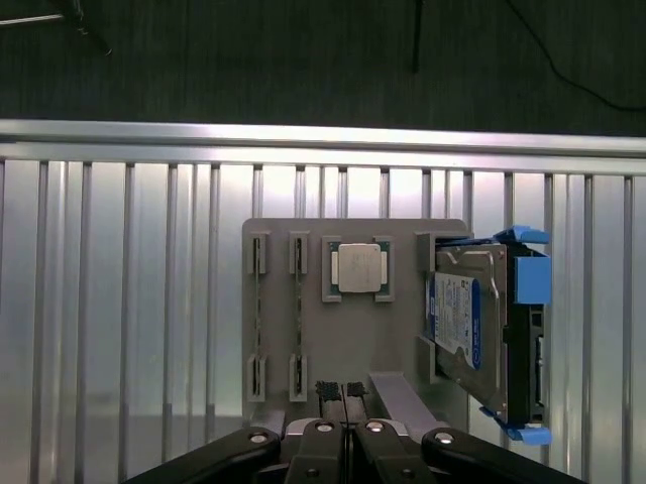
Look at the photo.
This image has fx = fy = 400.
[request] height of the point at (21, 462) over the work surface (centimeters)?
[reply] Its height is 0.0 centimeters.
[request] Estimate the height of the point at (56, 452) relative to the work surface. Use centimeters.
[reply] It's 0.0 centimeters up.
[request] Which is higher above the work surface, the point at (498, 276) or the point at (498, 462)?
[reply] It's the point at (498, 462).
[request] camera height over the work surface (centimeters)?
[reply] The camera is at 37.3 centimeters.
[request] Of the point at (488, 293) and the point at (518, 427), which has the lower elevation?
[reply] It's the point at (488, 293).
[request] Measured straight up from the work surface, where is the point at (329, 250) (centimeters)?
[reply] It's 1.9 centimeters up.
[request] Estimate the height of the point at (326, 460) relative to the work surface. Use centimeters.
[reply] It's 28.5 centimeters up.
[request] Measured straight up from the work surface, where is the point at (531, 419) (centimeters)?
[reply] Its height is 15.7 centimeters.
